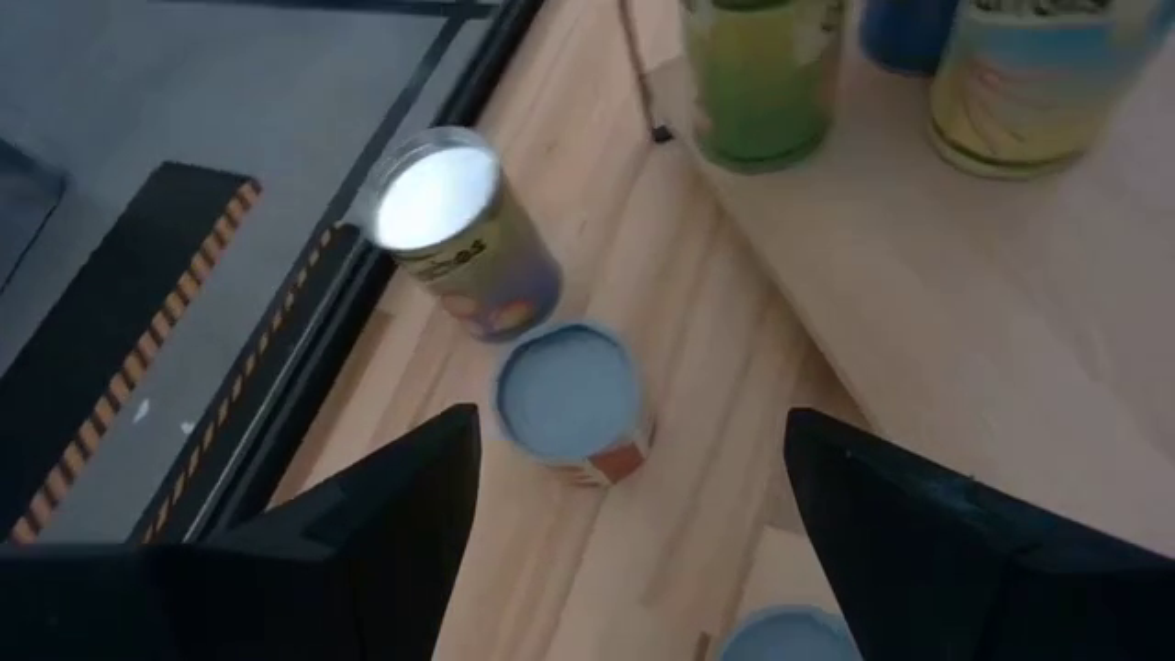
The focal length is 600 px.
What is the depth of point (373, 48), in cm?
201.3
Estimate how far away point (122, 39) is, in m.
2.463
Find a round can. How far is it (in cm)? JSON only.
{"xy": [447, 219], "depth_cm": 25.4}
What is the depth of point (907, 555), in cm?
7.4
